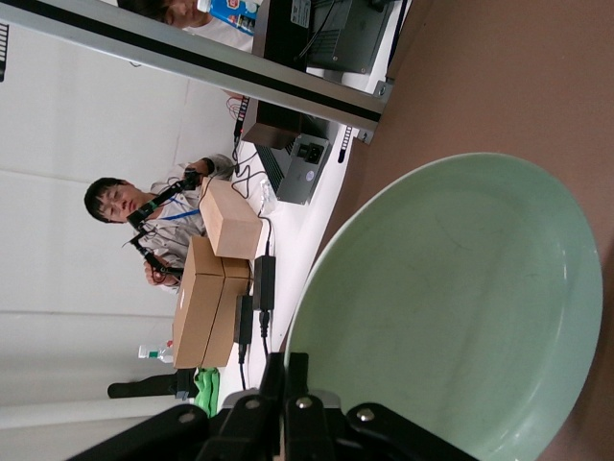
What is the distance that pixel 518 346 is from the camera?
19.4 cm

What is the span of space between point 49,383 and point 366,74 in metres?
2.722

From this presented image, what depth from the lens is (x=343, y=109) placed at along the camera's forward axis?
1.386ft

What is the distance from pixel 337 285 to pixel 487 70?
0.873 feet

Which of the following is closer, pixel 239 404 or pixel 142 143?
pixel 239 404

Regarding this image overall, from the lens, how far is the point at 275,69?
382 millimetres

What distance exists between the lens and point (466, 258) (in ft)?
0.576

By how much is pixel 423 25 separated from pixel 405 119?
0.335 feet

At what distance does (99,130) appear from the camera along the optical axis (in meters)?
1.773

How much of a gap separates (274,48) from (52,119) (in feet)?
5.323

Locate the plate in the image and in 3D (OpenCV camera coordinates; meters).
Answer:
(451,307), at (0.069, 0.036, 0.182)

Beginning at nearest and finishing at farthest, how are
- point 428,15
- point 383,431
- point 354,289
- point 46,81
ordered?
point 383,431, point 354,289, point 428,15, point 46,81

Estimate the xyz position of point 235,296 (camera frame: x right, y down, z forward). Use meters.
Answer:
(-0.171, 0.142, 0.856)

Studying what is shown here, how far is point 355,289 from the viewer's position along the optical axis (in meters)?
0.162

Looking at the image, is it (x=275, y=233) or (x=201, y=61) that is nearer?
(x=201, y=61)

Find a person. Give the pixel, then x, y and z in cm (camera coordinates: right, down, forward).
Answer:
(186, 229), at (-55.2, -2.5, 166.2)

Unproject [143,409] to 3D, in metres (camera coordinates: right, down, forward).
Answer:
(-1.080, 1.133, 2.391)

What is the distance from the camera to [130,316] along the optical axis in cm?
229.6

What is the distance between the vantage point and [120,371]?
2.450 meters
